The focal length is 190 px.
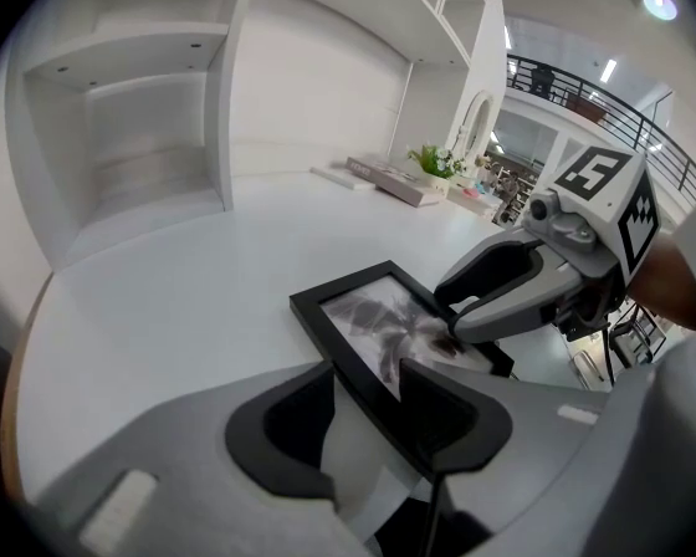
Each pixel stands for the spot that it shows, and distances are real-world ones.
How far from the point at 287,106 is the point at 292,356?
0.58 m

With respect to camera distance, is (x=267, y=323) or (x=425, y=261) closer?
(x=267, y=323)

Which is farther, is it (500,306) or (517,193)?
(517,193)

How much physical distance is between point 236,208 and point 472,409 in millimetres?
352

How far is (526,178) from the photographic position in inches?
109.88

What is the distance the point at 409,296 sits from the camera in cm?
16.5

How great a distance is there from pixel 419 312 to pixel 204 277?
0.20m

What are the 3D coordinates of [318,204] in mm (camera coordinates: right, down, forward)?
(-56, -138, 336)

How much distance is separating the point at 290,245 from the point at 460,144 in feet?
5.39

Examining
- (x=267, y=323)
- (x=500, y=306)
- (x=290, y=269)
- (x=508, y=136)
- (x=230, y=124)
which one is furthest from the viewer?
(x=508, y=136)

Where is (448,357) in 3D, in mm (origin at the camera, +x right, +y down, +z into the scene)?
(70, 57, 117)

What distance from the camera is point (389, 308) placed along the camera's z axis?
0.15 meters

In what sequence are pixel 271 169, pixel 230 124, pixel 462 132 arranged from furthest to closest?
pixel 462 132 → pixel 271 169 → pixel 230 124

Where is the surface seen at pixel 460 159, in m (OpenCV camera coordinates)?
(0.368, -0.397, 0.490)

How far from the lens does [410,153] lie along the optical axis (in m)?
0.55

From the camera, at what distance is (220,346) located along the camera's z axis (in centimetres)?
11.6

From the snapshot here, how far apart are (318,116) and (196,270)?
55.9 cm

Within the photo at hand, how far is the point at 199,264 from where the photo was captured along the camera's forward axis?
16.9cm

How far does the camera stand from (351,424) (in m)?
0.10

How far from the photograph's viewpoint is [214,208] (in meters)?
0.25

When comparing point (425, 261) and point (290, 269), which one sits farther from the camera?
point (425, 261)

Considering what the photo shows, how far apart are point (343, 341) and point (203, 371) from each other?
96mm

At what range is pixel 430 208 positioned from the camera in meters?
0.47
